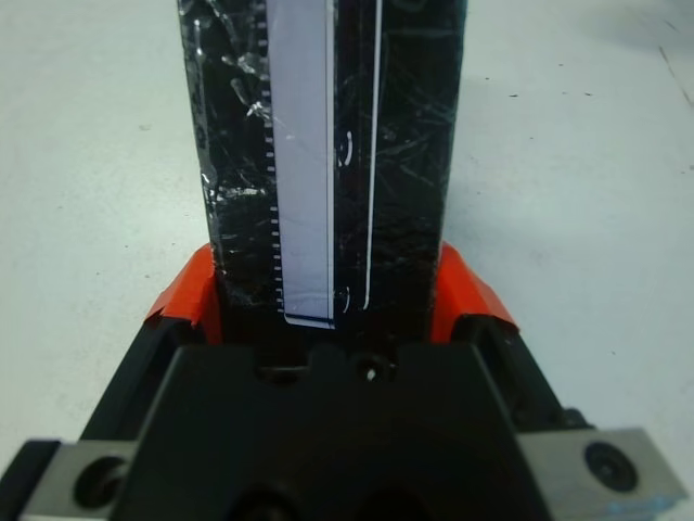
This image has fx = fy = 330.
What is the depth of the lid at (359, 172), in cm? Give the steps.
Real size ≈ 6.2 cm
Endpoints: (202, 172), (448, 172)
Size in the image = 448 − 202 = 246 px
Depth = focal length × real size ÷ size in the image = 330 × 6.2 ÷ 246 = 8.3 cm
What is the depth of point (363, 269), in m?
0.090
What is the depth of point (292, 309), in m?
0.096
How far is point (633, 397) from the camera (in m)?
0.122
